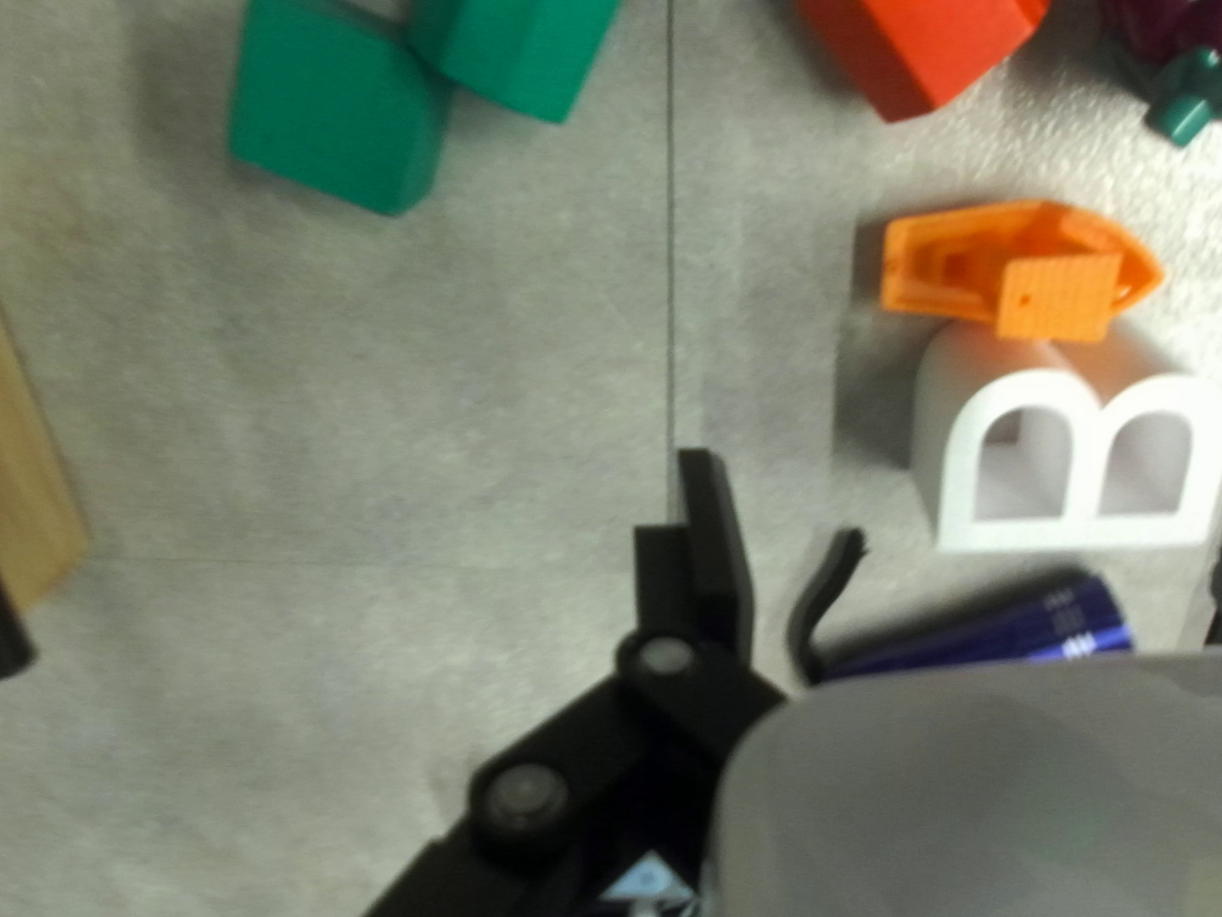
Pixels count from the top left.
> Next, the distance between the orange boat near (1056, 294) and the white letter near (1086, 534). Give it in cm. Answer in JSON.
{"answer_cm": 6.3}
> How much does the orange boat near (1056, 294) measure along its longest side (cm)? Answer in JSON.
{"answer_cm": 6.6}
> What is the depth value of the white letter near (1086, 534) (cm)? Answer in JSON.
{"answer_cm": 23.0}
